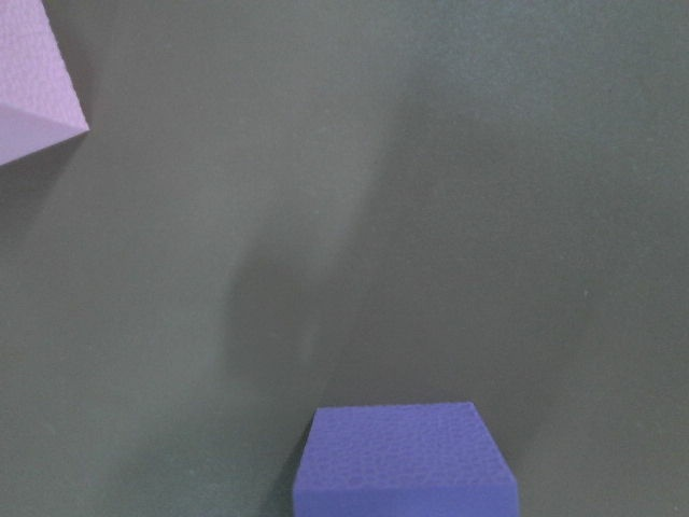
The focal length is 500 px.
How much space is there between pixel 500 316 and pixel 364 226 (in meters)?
0.063

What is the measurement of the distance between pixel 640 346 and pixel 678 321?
0.017 meters

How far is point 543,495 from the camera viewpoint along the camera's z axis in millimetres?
198

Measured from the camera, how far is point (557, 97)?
7.32 inches

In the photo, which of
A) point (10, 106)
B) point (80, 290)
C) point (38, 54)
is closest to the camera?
point (10, 106)

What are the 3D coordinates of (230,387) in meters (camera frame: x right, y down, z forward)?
(-0.046, 0.053, 0.201)

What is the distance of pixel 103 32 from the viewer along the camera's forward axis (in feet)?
0.635

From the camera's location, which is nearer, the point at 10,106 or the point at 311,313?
the point at 10,106

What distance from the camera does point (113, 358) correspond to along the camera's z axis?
0.203 meters

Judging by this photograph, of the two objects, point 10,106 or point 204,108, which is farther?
point 204,108

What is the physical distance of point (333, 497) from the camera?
13.1 cm

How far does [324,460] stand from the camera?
0.150 m

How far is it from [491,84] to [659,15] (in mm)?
65

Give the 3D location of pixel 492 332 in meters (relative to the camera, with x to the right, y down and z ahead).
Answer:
(0.058, 0.030, 0.194)

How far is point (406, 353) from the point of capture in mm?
197

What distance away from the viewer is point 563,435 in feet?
0.643

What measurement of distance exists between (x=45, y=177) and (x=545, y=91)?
198 mm

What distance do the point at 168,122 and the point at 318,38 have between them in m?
0.067

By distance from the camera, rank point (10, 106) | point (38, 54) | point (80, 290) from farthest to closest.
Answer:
point (80, 290), point (38, 54), point (10, 106)

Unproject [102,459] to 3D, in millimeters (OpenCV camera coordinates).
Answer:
(-101, 85, 207)

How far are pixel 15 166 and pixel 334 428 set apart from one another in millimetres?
163

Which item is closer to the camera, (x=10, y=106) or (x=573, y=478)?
(x=10, y=106)

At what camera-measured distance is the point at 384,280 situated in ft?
0.640
